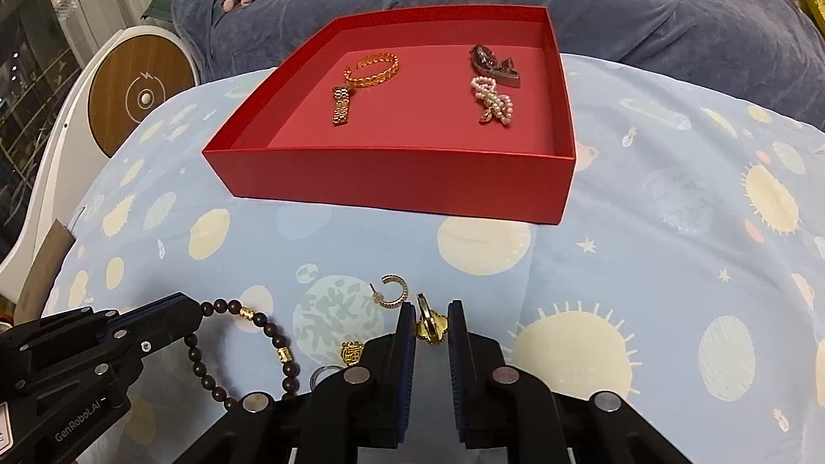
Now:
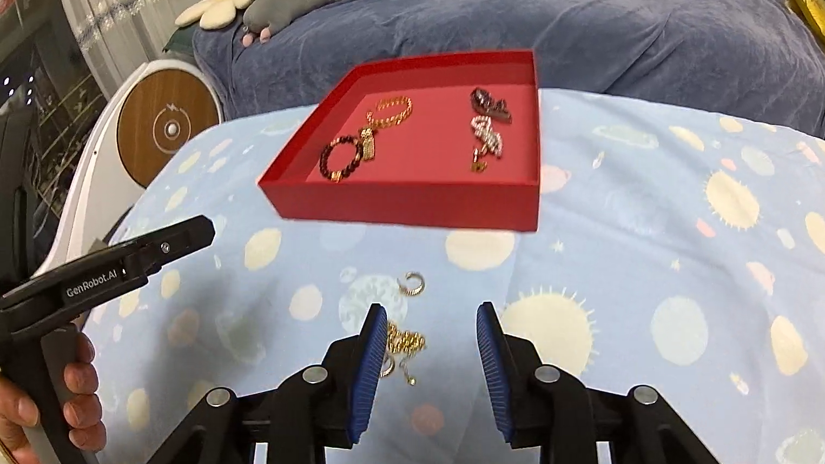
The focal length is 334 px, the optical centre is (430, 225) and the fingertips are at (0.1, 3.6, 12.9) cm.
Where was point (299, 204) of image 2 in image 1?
[252, 178]
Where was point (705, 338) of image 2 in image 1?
[753, 368]
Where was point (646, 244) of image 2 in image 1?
[690, 247]
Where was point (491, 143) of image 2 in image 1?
[497, 107]
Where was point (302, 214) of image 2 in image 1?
[256, 191]
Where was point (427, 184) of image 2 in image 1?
[417, 150]
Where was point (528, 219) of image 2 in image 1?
[549, 205]
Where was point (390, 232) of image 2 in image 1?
[365, 218]
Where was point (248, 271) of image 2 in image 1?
[191, 262]
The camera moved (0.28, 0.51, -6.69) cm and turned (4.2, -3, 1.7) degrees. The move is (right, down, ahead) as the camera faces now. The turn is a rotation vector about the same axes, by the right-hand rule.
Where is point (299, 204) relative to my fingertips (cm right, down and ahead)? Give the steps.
Same point in image 1: (252, 178)
Lens distortion: too large to triangulate
Depth ≈ 28.2 cm
Right of the camera ≈ -11.7 cm
Down from the camera ≈ -1.8 cm
From the fingertips = (right, down, depth) − fingertips = (-11.7, -1.8, 28.2) − (0.1, 3.6, 12.9) = (-11.8, -5.4, 15.3) cm
Would closing now pinch that exact spot? no
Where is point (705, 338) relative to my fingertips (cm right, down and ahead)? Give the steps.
Same point in image 1: (753, 368)
Lens distortion: too large to triangulate
Depth ≈ 15.5 cm
Right of the camera ≈ 18.3 cm
Down from the camera ≈ 7.6 cm
From the fingertips = (right, down, depth) − fingertips = (18.3, 7.6, 15.5) − (0.1, 3.6, 12.9) = (18.2, 4.0, 2.6) cm
Would closing now pinch that exact spot? no
